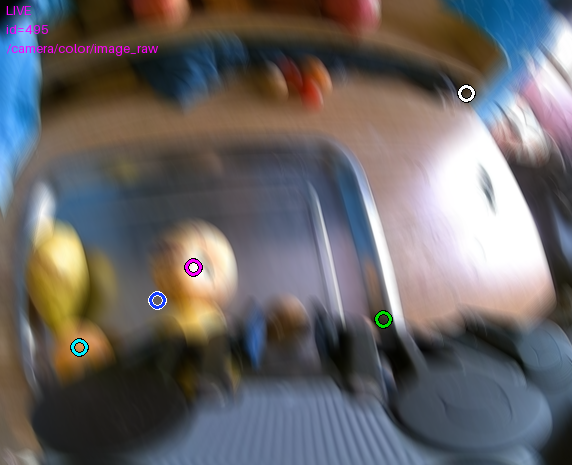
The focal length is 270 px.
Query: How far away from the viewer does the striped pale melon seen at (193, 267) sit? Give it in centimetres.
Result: Roughly 13.9 cm.
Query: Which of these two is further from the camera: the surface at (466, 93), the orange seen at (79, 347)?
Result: The surface at (466, 93).
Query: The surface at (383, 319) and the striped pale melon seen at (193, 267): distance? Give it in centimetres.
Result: Roughly 13.8 cm.
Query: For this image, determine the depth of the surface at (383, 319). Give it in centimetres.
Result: Roughly 18.4 cm.
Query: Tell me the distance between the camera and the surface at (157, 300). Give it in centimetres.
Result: Roughly 16.5 cm.
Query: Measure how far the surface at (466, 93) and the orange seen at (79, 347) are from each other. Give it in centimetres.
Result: Roughly 58.5 cm.
